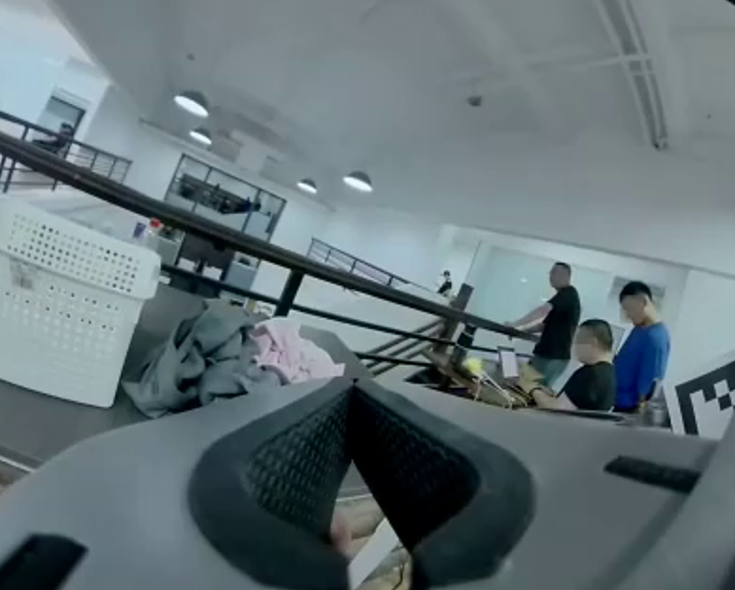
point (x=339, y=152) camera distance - 5.6m
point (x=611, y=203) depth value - 2.8m
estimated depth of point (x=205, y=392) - 0.4m
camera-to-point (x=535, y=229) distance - 3.6m
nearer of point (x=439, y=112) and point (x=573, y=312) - point (x=573, y=312)
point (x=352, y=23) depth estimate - 2.4m
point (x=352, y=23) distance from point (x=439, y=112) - 1.8m
